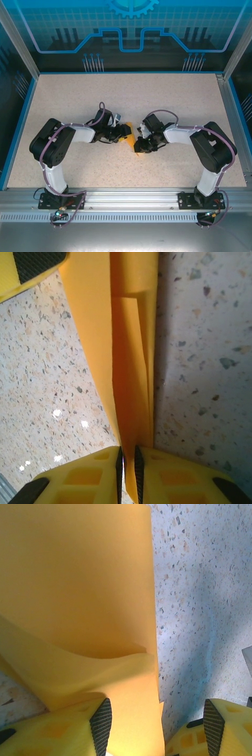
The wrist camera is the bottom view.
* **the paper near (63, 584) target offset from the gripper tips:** 3 cm to the left, 5 cm up, 0 cm forward
